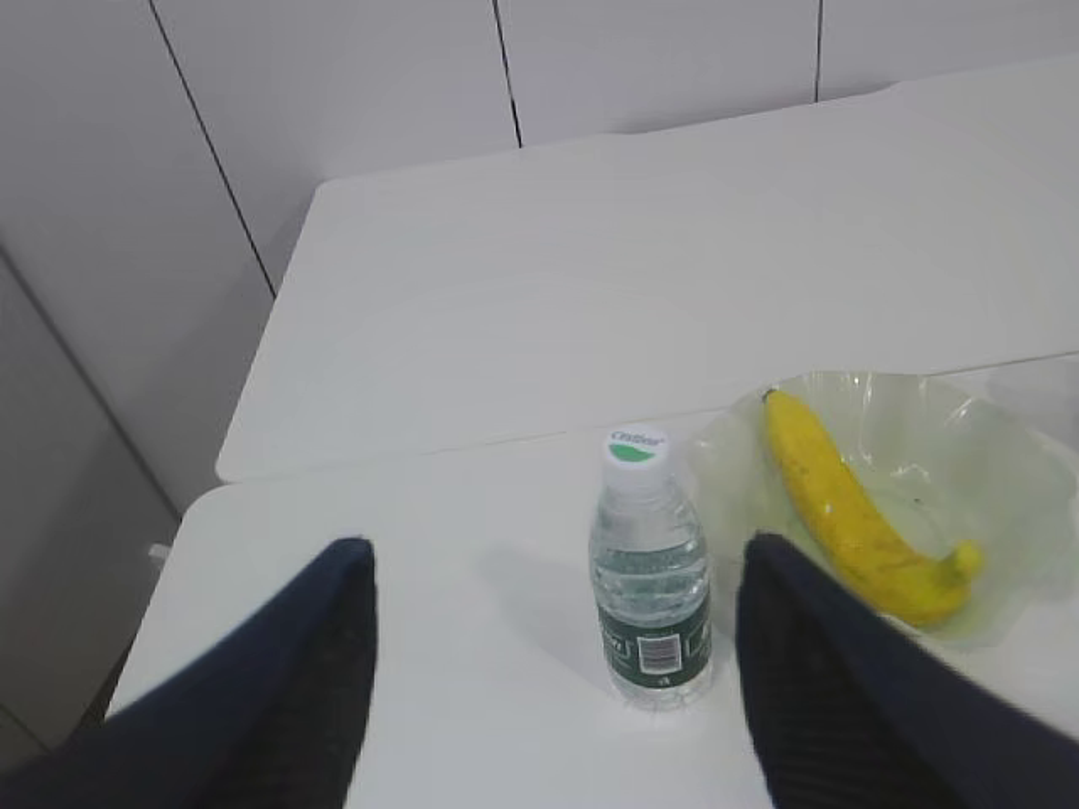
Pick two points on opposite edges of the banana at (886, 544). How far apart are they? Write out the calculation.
Actual size ≈ 15.0 cm
Edge pixels: (771, 449), (961, 606)
Apparent size = √((961 - 771)² + (606 - 449)²) = 246 px
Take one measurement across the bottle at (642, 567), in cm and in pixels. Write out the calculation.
Actual size ≈ 5.5 cm
Edge pixels: (593, 574), (706, 560)
Apparent size = √((706 - 593)² + (574 - 560)²) = 114 px
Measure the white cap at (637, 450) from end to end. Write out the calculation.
Actual size ≈ 2.9 cm
Edge pixels: (637, 425), (637, 492)
Apparent size = 492 - 425 = 67 px
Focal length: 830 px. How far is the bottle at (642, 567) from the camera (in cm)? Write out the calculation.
Distance = focal length · actual size / apparent size = 830 · 5.5 / 114 = 40.0 cm
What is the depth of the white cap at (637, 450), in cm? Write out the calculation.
Distance = focal length · actual size / apparent size = 830 · 2.9 / 67 = 35.9 cm
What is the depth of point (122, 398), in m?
1.34
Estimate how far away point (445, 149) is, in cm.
107.5
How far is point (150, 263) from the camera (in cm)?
118.8
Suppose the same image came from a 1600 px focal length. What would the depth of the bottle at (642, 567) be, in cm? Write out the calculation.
Distance = focal length · actual size / apparent size = 1600 · 5.5 / 114 = 77.2 cm
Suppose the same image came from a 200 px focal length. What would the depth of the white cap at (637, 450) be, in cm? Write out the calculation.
Distance = focal length · actual size / apparent size = 200 · 2.9 / 67 = 8.7 cm
